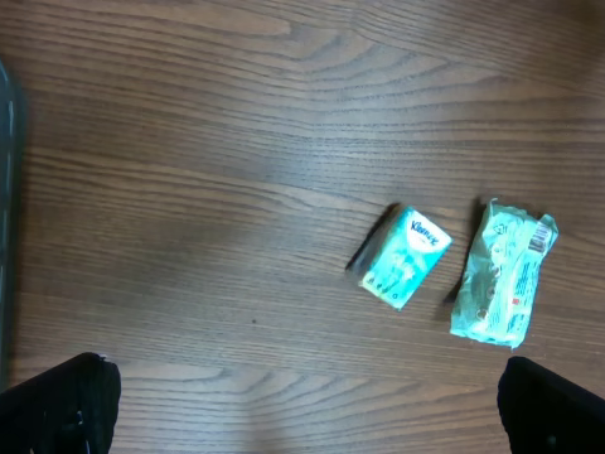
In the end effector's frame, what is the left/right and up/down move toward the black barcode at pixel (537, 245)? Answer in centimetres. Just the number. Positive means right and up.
(+19.9, -9.5)
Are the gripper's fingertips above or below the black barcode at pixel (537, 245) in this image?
below
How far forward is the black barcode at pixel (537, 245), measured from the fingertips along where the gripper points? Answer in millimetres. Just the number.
237
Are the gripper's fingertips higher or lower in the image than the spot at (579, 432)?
higher
